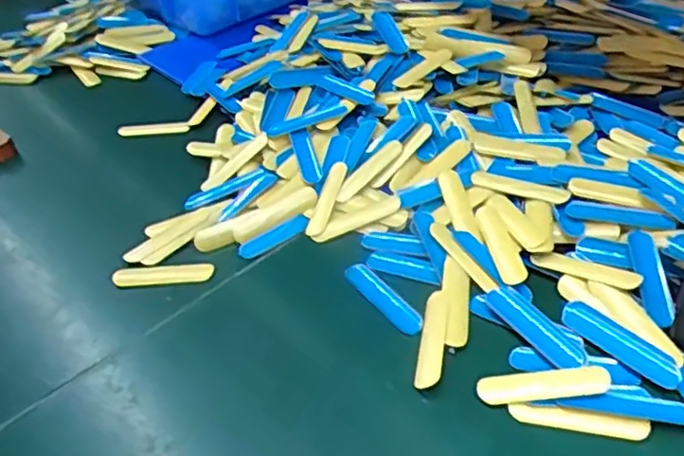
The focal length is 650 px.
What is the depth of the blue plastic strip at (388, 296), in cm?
37.7
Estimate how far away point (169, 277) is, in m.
0.40
